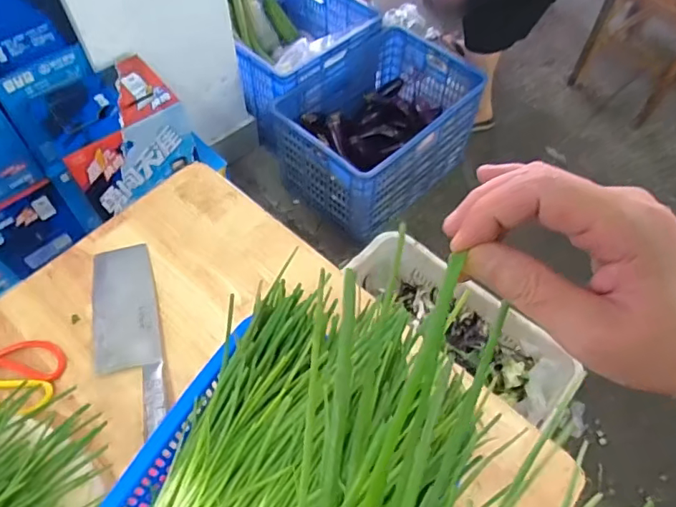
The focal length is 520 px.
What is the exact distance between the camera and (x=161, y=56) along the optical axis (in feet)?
4.734

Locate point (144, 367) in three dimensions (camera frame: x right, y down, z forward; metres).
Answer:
(-0.263, 0.154, 0.707)

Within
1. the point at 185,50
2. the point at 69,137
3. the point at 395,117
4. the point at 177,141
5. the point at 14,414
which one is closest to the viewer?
the point at 14,414

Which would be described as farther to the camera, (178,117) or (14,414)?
(178,117)

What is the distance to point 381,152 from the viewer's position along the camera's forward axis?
1.879m

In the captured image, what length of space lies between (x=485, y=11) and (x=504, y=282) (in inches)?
64.60

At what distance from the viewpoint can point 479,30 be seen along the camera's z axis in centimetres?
167.6

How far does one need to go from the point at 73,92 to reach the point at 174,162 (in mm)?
275

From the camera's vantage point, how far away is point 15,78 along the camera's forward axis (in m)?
1.189

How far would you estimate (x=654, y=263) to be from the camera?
205mm

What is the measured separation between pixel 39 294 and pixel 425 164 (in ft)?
3.858

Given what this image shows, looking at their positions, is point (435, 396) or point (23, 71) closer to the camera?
point (435, 396)

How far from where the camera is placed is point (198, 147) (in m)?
1.396

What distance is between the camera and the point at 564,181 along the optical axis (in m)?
0.209

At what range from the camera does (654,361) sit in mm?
211

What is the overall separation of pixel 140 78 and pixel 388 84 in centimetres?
97.9

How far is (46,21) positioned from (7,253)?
0.655m

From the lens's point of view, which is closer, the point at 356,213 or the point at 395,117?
the point at 356,213

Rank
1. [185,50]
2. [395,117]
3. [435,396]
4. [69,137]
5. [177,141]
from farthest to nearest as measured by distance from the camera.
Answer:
[395,117] > [185,50] > [177,141] > [69,137] > [435,396]

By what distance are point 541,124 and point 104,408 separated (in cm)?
195.6

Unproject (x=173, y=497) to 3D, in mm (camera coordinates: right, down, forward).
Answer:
(-169, 251, 535)

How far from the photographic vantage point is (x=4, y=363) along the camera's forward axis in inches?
28.27

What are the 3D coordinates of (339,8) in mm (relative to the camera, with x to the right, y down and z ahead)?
(7, -896, 1901)
